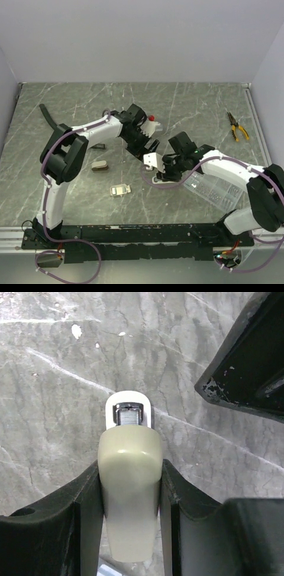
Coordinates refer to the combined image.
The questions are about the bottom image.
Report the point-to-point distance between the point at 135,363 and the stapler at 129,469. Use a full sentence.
The point at 135,363 and the stapler at 129,469 sit about 8.8 centimeters from each other.
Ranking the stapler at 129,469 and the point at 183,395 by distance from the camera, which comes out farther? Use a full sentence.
Of the stapler at 129,469 and the point at 183,395, the one sitting further away is the point at 183,395.
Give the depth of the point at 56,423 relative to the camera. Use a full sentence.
From the lens, the point at 56,423 is about 17.3 centimeters away.
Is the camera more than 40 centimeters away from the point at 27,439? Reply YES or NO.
NO
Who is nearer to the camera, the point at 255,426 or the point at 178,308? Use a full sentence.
Of the point at 255,426 and the point at 178,308, the camera is closer to the point at 178,308.
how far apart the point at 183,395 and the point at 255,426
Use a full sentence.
The vector from the point at 183,395 to the point at 255,426 has a length of 6.1 centimeters.
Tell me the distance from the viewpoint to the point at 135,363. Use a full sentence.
From the viewpoint of this photo, the point at 135,363 is 17.0 centimeters away.
